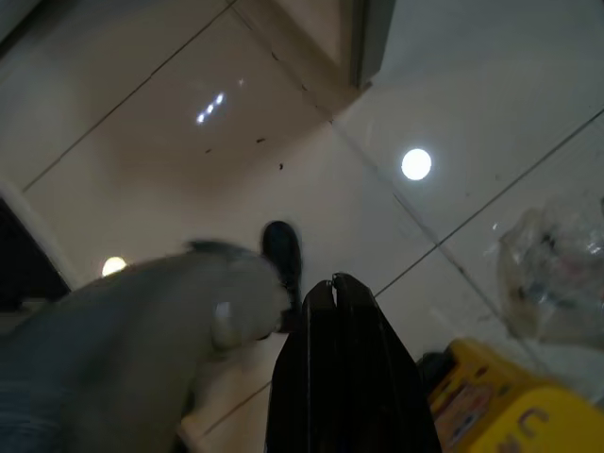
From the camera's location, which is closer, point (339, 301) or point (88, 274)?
point (339, 301)

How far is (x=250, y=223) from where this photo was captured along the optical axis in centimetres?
69.5

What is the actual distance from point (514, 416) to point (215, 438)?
511 millimetres

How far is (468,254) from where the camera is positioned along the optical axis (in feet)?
2.11

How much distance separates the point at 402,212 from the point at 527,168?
216mm

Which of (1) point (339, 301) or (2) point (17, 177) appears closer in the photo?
(1) point (339, 301)

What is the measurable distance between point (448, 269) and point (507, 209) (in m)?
0.14

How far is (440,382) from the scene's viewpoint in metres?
0.59

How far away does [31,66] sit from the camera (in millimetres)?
823

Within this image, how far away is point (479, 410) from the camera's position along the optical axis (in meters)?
0.44

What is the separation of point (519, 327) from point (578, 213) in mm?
207

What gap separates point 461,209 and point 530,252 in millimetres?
124

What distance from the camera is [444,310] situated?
64.3 cm

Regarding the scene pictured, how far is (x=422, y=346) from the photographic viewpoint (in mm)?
644

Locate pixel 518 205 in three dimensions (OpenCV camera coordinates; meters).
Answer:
(0.355, -0.023, 0.630)

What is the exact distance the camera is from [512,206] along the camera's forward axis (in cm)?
63.2

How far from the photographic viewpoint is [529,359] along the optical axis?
618mm

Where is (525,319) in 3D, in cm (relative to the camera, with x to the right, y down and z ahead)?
(35.6, 16.2, 61.1)

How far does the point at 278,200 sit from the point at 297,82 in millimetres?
217

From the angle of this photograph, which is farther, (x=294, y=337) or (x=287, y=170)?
(x=287, y=170)

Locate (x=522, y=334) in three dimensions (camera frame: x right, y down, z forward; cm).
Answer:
(35.4, 18.8, 61.6)
